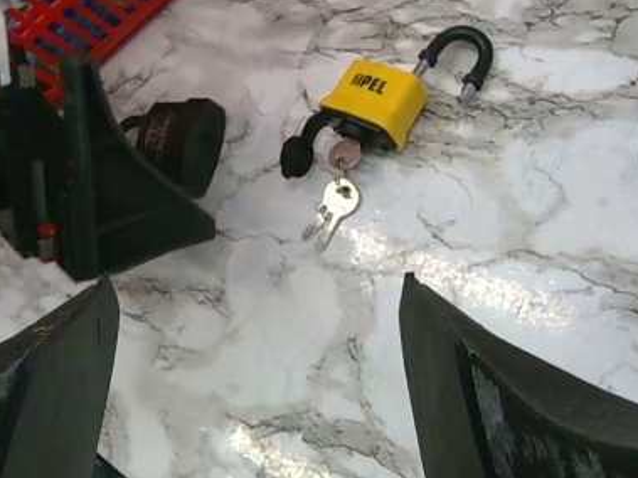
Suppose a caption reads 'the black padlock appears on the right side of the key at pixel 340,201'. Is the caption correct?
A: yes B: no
B
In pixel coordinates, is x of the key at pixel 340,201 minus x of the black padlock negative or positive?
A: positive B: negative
A
